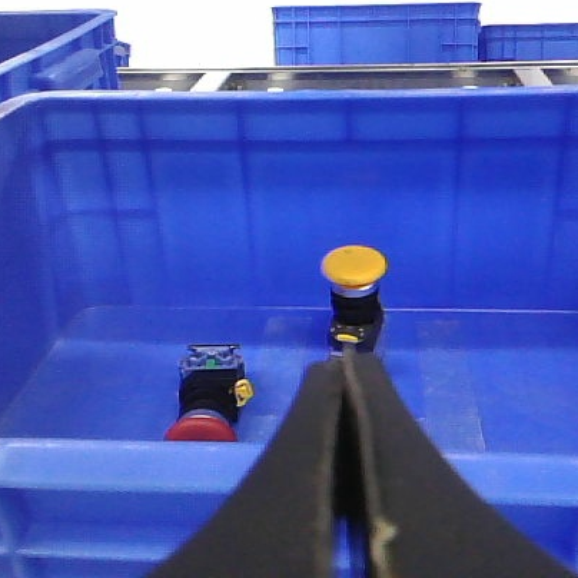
Query: Does the yellow button at pixel (x=352, y=266) fit in 70 millimetres of space side to side? Reply YES or NO.
Result: YES
Query: Estimate the camera's range to the yellow button at pixel (x=352, y=266). In mm, please.
Result: Looks like 400 millimetres.
